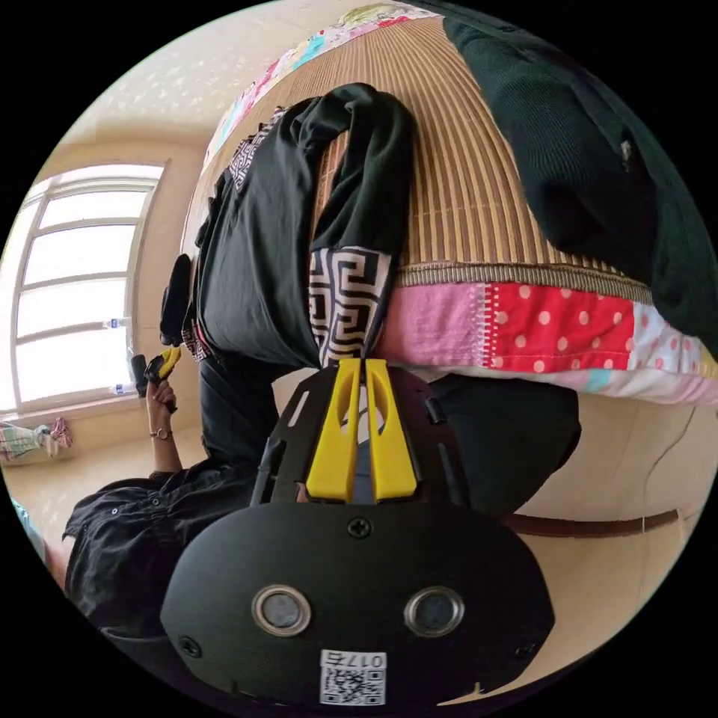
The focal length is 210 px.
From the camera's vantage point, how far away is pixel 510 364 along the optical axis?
4.92 inches

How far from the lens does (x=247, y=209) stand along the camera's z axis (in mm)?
276

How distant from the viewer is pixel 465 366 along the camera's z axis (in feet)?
0.507

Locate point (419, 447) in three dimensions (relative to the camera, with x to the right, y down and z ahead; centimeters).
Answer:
(2.2, 2.9, 7.1)

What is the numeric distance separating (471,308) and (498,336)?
1.03 inches

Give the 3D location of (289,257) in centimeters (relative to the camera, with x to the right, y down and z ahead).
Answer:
(-8.3, -13.1, 22.2)

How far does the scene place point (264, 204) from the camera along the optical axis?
248mm

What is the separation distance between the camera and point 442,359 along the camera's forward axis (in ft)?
0.528

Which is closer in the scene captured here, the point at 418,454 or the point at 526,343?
the point at 418,454

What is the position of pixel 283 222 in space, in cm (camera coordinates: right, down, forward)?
(-9.9, -19.0, 22.5)

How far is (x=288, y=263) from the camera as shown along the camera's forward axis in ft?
0.730

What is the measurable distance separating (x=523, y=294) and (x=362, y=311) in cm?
11.5

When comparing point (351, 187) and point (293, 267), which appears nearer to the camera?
point (351, 187)

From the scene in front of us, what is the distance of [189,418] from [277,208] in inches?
71.66

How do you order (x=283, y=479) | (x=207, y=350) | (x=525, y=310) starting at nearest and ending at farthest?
(x=283, y=479), (x=525, y=310), (x=207, y=350)

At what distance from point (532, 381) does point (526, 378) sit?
14 millimetres

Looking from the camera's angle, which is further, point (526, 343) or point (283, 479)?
point (526, 343)

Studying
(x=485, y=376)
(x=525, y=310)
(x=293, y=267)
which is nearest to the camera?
(x=525, y=310)

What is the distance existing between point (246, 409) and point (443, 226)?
572 mm

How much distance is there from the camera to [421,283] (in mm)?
139

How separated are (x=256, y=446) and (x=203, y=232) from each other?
574 millimetres

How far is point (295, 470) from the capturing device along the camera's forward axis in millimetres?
64

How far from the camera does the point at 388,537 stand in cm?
4.2
